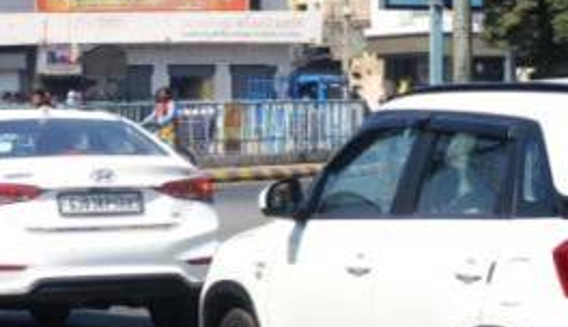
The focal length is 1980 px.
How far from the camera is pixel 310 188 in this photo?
29.7 ft

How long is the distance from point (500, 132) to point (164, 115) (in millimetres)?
25602

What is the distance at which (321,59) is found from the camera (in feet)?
263

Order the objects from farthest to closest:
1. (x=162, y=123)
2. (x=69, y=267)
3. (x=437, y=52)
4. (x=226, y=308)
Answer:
(x=162, y=123)
(x=437, y=52)
(x=69, y=267)
(x=226, y=308)

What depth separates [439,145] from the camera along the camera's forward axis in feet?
26.6

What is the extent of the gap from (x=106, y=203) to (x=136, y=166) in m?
0.31

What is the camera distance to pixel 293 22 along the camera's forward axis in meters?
76.7

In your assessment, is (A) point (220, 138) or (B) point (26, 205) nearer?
(B) point (26, 205)

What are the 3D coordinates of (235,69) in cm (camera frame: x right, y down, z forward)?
(-190, -369, 7817)

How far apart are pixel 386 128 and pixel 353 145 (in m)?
0.25

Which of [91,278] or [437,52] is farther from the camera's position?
[437,52]

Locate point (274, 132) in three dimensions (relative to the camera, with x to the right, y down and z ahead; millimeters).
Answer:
(-203, -653, 41602)

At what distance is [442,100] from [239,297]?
1631 mm

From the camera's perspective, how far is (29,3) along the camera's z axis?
75.4 m

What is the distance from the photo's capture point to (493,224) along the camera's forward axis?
7458mm

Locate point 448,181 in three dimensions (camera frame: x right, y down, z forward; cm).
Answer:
(65, 7, 797)

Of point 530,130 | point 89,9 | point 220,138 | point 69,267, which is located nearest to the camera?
point 530,130

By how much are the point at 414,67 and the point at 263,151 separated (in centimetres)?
3357

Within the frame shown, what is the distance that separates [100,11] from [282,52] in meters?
8.06

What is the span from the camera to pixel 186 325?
1379 cm

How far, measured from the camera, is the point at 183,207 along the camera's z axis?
42.2 feet

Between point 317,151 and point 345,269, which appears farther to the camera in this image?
point 317,151

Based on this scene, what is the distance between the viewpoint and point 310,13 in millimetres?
79175
